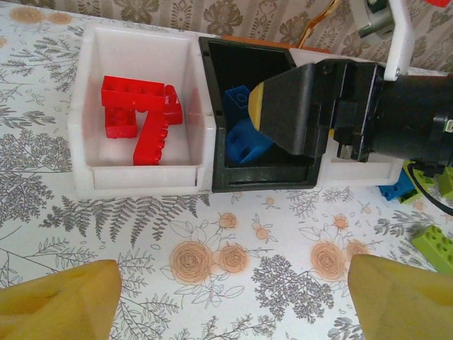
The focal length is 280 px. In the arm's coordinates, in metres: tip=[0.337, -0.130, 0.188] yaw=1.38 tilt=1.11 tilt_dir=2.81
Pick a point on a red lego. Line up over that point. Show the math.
Red lego: pixel (120, 120)
Spot straight below the gripper: (178, 330)
Gap right in the image ≈ -0.086 m
Gap up in the image ≈ 0.195 m
Image right, in the arm's axes = (cos(yaw), sin(yaw)) = (cos(1.38), sin(1.38)) = (0.190, 0.982)
Image up, in the arm's axes = (-sin(yaw), cos(yaw)) = (-0.982, 0.190)
Move = gap right * image right + gap up * image up = -0.086 * (0.190, 0.982) + 0.195 * (-0.982, 0.190) = (-0.208, -0.047) m
Target = tip + move = (0.337, -0.130) + (-0.208, -0.047) = (0.129, -0.177) m
Length of the move = sqrt((-0.208)^2 + (-0.047)^2) = 0.213 m
Already lined up (within 0.02 m)? 0.213 >= 0.02, so no
